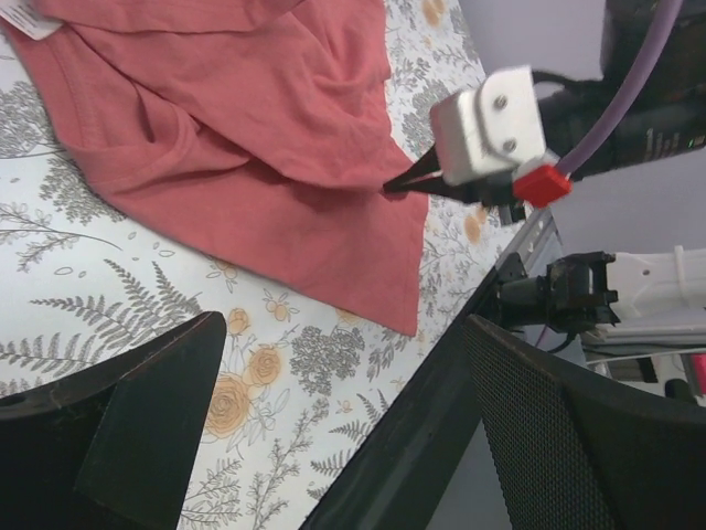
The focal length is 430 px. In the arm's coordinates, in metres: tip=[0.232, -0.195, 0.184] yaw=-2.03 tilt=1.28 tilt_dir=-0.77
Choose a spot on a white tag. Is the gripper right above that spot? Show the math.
White tag: pixel (35, 32)
Spot straight below the gripper: (149, 350)
Gap right in the picture ≈ -0.090 m
Gap up in the picture ≈ 0.168 m
Picture right, in the arm's axes = (cos(yaw), sin(yaw)) = (cos(-2.03), sin(-2.03)) = (-0.443, -0.896)
Picture up, in the arm's axes = (-sin(yaw), cos(yaw)) = (0.896, -0.443)
Move = gap right · picture right + gap up · picture up = -0.090 · (-0.443, -0.896) + 0.168 · (0.896, -0.443) = (0.190, 0.006) m
New position = tip + move = (0.232, -0.195) + (0.190, 0.006) = (0.422, -0.189) m
Distance to move = √(0.190² + 0.006²) = 0.190 m
Lined up (within 0.02 m)? 0.190 ≥ 0.02, so no
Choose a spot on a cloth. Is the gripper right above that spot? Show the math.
Cloth: pixel (238, 109)
Spot straight below the gripper: (149, 350)
Gap right in the picture ≈ 0.032 m
Gap up in the picture ≈ 0.173 m
Picture right, in the arm's axes = (cos(yaw), sin(yaw)) = (cos(-2.03), sin(-2.03)) = (-0.443, -0.896)
Picture up, in the arm's axes = (-sin(yaw), cos(yaw)) = (0.896, -0.443)
Move = gap right · picture right + gap up · picture up = 0.032 · (-0.443, -0.896) + 0.173 · (0.896, -0.443) = (0.141, -0.105) m
New position = tip + move = (0.232, -0.195) + (0.141, -0.105) = (0.373, -0.300) m
Distance to move = √(0.141² + (-0.105)²) = 0.176 m
Lined up (within 0.02 m)? 0.176 ≥ 0.02, so no
